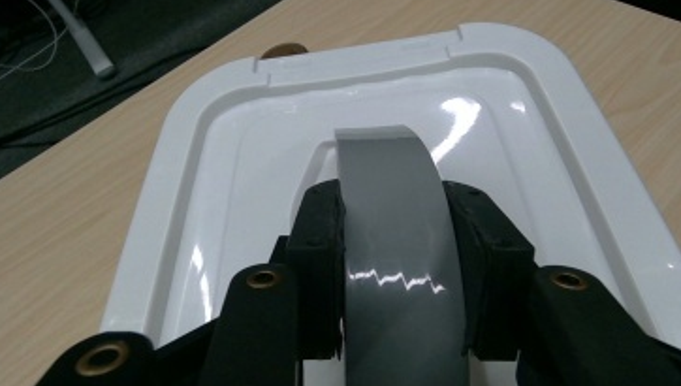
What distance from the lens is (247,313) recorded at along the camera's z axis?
0.063m

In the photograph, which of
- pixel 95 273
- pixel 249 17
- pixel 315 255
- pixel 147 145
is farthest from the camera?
pixel 249 17

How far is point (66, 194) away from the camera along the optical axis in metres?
0.354

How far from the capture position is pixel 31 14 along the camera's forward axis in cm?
179.5

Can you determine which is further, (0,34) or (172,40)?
(0,34)

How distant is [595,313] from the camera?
2.44 inches

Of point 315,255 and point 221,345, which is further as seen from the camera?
point 315,255

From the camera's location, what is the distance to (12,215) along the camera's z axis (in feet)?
1.157

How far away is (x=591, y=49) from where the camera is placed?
0.336 m

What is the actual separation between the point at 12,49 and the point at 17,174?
6.164ft

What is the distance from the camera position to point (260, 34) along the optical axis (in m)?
0.434

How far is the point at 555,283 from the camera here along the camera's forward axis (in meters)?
0.070

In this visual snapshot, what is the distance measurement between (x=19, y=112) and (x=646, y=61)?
1.876 meters

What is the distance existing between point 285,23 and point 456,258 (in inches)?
16.06

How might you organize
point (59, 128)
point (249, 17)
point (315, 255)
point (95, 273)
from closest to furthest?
point (315, 255) < point (95, 273) < point (59, 128) < point (249, 17)

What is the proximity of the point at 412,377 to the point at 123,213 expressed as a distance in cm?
31.4

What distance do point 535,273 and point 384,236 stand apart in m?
0.032

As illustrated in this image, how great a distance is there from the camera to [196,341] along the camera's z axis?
0.069 meters

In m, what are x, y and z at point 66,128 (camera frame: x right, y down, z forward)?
(-0.933, -0.218, 1.432)

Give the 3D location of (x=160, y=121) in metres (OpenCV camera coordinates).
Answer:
(-0.166, -0.066, 0.386)

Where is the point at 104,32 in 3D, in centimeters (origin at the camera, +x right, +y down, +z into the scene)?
(-98.4, -66.9, 174.8)

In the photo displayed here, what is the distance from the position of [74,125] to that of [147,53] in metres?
0.390

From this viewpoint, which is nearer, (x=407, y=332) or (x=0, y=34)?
(x=407, y=332)
